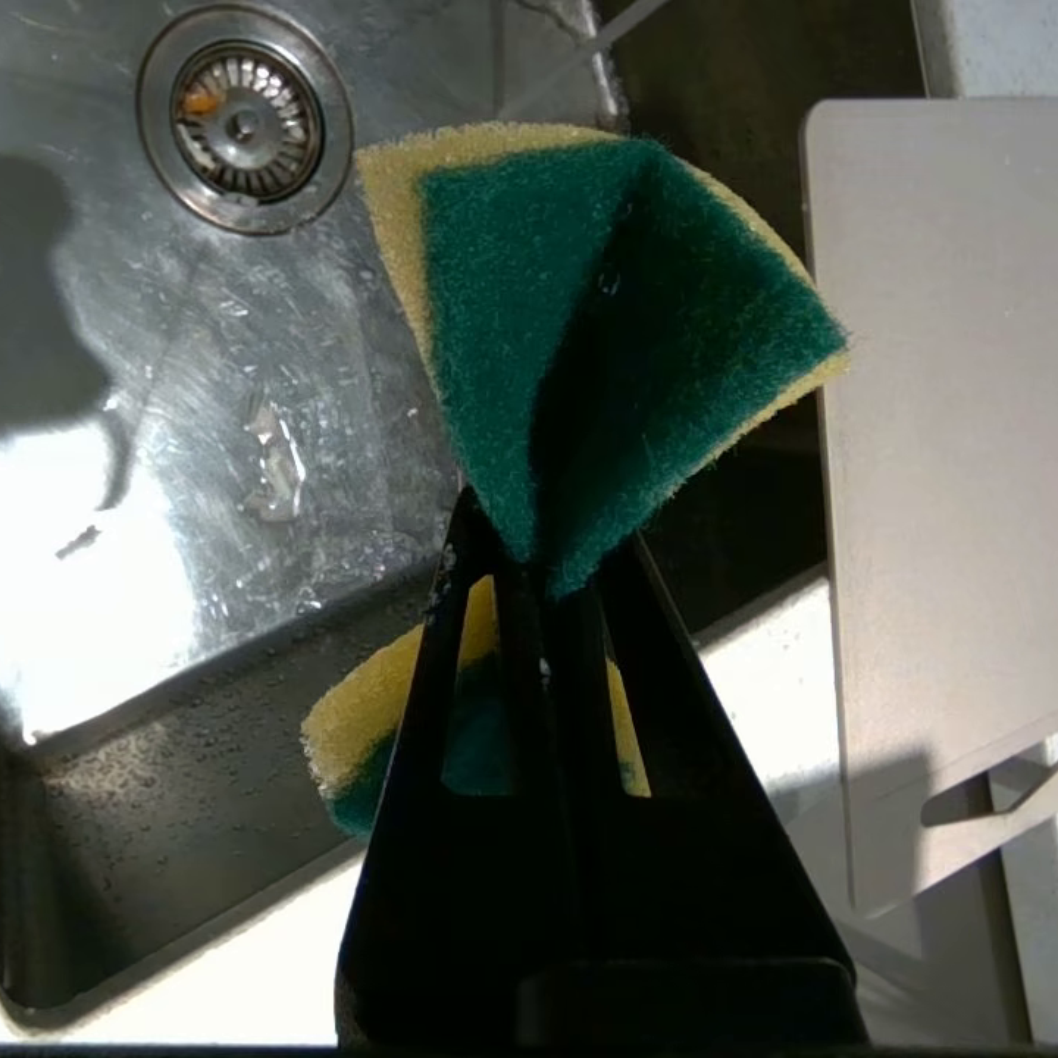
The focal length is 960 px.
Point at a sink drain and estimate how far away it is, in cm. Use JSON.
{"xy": [246, 122], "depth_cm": 50.8}
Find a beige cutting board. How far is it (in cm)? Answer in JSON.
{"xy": [976, 193], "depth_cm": 45.2}
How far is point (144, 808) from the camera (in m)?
0.41
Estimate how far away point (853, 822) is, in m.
0.46
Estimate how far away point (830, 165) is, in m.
0.41
